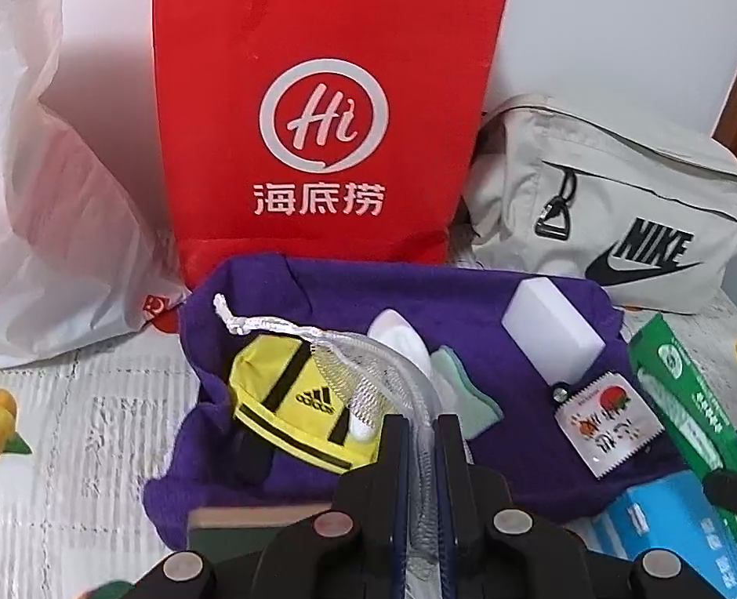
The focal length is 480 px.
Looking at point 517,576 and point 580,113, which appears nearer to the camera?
point 517,576

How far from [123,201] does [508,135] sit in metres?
0.321

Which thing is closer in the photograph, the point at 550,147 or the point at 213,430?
the point at 213,430

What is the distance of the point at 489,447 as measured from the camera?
31.5 centimetres

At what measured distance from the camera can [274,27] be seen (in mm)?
256

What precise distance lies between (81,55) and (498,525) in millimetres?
439

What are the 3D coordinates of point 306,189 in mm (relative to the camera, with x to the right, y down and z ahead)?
(-46, -80, 343)

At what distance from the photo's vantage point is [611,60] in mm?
453

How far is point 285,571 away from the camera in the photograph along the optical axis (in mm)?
63

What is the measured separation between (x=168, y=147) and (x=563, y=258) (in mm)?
339

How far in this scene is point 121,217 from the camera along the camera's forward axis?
1.036 feet

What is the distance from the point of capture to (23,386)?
0.295m

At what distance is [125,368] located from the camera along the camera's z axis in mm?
325

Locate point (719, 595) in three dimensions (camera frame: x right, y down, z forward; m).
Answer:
(0.053, 0.047, 0.049)

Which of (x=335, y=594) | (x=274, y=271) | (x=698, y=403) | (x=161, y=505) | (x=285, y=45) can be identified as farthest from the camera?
(x=274, y=271)

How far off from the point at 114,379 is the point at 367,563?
1.015 ft

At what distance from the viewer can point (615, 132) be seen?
373 millimetres

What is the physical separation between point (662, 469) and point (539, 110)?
0.311m

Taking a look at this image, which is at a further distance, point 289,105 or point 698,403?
point 289,105

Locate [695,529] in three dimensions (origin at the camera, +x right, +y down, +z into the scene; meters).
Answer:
(0.193, 0.140, 0.216)

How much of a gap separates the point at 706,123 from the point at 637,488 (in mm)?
586

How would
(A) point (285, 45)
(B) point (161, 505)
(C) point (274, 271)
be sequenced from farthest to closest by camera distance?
(C) point (274, 271), (A) point (285, 45), (B) point (161, 505)

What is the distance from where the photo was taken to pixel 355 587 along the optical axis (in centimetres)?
6.6
